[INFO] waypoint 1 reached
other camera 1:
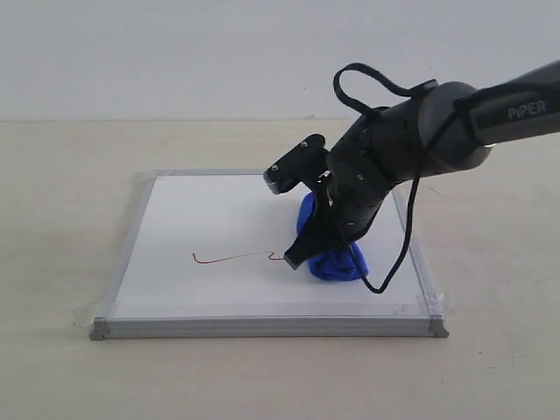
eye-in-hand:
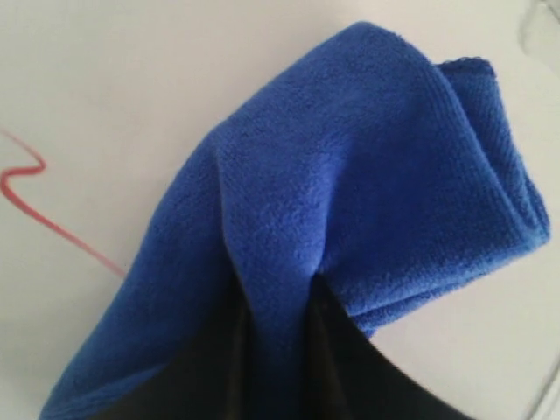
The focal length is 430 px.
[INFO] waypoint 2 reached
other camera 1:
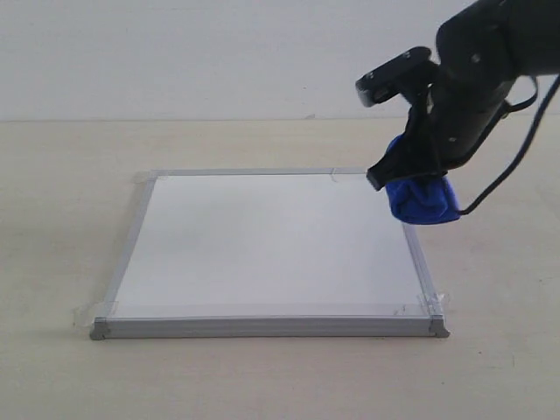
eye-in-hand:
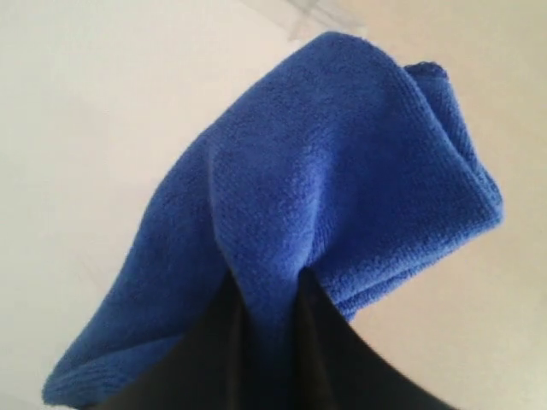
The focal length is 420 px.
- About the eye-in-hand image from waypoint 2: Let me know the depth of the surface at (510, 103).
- I'd estimate 30 centimeters.
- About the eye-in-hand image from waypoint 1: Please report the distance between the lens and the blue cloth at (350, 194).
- It's roughly 12 centimeters from the lens.
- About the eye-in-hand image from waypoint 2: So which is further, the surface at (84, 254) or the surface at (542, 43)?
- The surface at (542, 43) is more distant.
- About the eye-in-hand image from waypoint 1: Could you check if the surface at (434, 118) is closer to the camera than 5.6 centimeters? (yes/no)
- No
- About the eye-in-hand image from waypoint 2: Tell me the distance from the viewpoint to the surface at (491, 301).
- Estimated at 29 centimeters.
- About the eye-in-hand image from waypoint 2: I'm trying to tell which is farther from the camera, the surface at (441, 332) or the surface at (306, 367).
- The surface at (441, 332) is deeper.
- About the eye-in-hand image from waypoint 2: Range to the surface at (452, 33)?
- That's 28 centimeters.
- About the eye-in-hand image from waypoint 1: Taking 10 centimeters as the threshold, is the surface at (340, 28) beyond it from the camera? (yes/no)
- Yes
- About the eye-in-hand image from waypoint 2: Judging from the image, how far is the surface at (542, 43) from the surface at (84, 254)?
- It's about 33 centimeters.
